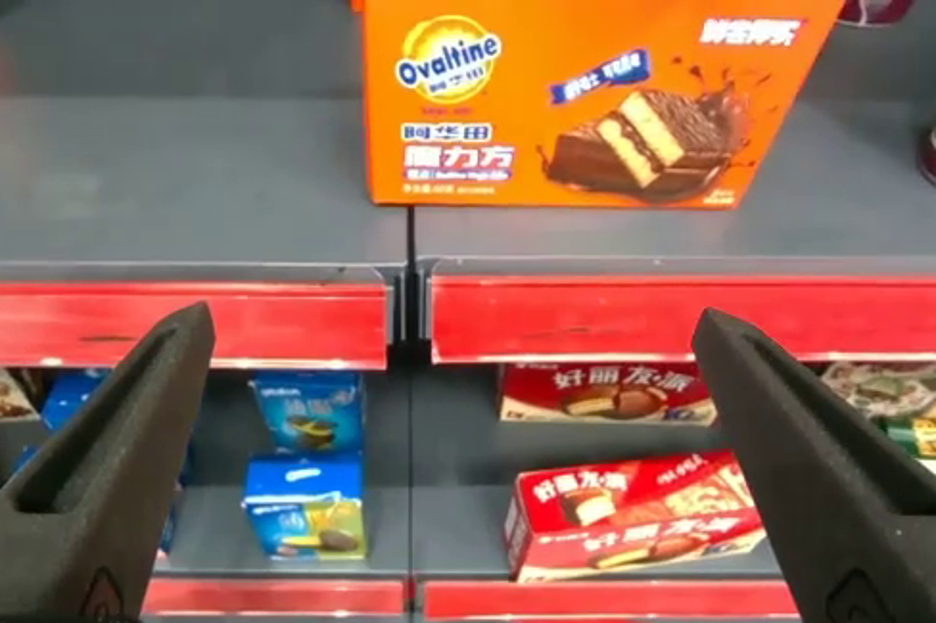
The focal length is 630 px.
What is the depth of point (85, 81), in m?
0.371
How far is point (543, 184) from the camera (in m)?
0.294
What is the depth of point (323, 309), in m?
0.288
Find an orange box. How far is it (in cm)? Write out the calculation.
Location: (580, 102)
Edges: (367, 104), (791, 104)
Span in pixels = 791 - 367 = 424 px
Physical span ~ 17.7 cm
Depth = focal length * physical span / span in pixels = 630 * 17.7 / 424 = 26.3 cm
